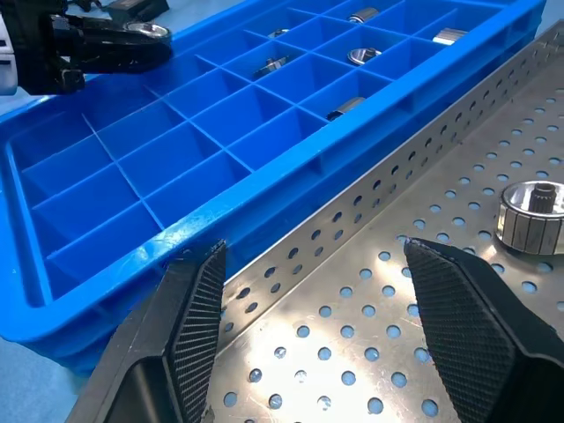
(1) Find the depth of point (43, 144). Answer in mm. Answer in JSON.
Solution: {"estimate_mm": 272}
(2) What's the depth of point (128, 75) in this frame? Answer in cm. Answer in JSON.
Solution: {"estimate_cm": 28.9}
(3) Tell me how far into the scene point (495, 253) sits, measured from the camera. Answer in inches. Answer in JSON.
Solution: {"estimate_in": 7.3}
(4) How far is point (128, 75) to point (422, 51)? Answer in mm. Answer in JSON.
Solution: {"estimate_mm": 237}
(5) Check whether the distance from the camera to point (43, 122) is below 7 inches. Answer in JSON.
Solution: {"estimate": false}
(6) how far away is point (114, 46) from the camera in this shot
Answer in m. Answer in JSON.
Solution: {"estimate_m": 0.244}
